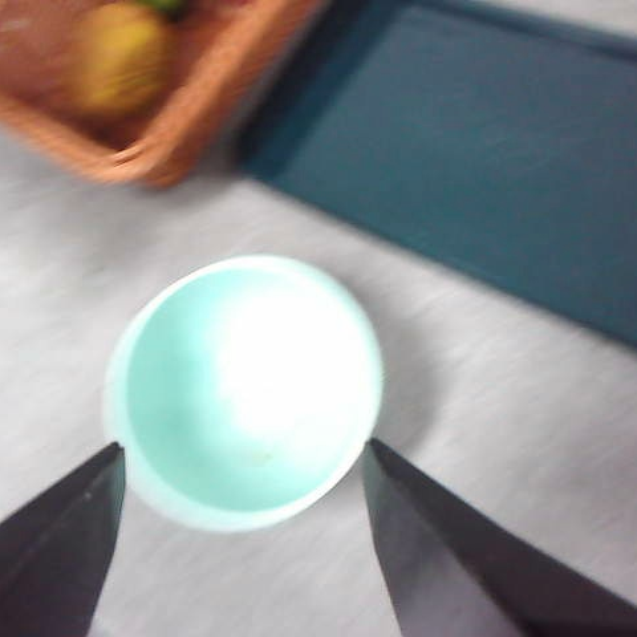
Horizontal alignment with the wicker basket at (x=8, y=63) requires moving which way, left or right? Left, that's it.
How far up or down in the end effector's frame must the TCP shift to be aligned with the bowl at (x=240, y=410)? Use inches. The gripper should go 3.5 in down.
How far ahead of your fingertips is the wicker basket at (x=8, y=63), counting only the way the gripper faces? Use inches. That'd be 13.7 in.
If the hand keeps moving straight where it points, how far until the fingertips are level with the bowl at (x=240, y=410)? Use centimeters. 17.2 cm.
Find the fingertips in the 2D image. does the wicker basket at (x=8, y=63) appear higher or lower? The wicker basket at (x=8, y=63) is higher in the 2D image.
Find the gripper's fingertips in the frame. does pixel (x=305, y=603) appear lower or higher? Pixel (x=305, y=603) is lower in the frame.
